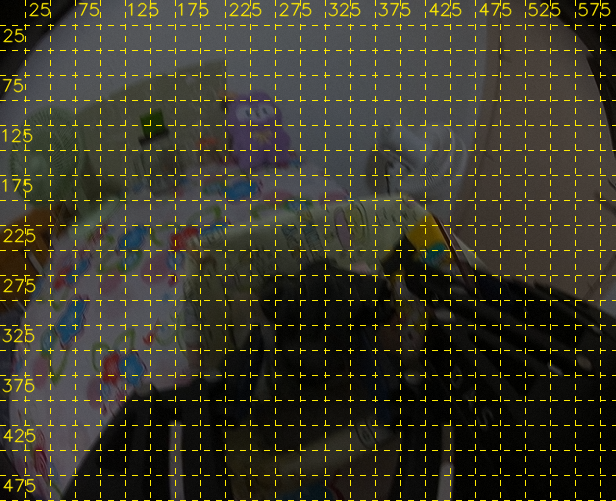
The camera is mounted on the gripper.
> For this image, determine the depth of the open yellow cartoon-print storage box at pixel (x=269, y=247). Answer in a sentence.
The distance between the lens and the open yellow cartoon-print storage box at pixel (x=269, y=247) is 18 cm.
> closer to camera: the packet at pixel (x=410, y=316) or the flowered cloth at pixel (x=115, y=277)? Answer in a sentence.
Comparing the packet at pixel (x=410, y=316) with the flowered cloth at pixel (x=115, y=277), the nearer to the camera is the packet.
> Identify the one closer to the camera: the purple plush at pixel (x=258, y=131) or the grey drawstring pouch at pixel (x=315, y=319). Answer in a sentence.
Looking at the purple plush at pixel (x=258, y=131) and the grey drawstring pouch at pixel (x=315, y=319), the camera sits closer to the grey drawstring pouch.
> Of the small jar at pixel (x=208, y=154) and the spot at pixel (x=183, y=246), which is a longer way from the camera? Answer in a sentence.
Given the small jar at pixel (x=208, y=154) and the spot at pixel (x=183, y=246), the farther one from the lens is the small jar at pixel (x=208, y=154).
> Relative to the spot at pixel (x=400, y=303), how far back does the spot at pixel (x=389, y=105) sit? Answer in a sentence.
Along the optical axis, the spot at pixel (x=389, y=105) is offset behind the spot at pixel (x=400, y=303) by 49 cm.
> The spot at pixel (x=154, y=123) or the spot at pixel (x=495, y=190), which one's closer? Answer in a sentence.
Of the spot at pixel (x=154, y=123) and the spot at pixel (x=495, y=190), the one nearer the lens is the spot at pixel (x=154, y=123).
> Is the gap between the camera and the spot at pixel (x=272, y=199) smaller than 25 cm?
No
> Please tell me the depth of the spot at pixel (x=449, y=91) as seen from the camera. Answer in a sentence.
The range from the camera to the spot at pixel (x=449, y=91) is 62 cm.
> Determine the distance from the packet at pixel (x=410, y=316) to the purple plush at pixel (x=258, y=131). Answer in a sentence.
The packet at pixel (x=410, y=316) and the purple plush at pixel (x=258, y=131) sit about 50 cm from each other.
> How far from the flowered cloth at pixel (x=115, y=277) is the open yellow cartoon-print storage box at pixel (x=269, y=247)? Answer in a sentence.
A straight line from the open yellow cartoon-print storage box at pixel (x=269, y=247) to the flowered cloth at pixel (x=115, y=277) would be 27 cm long.
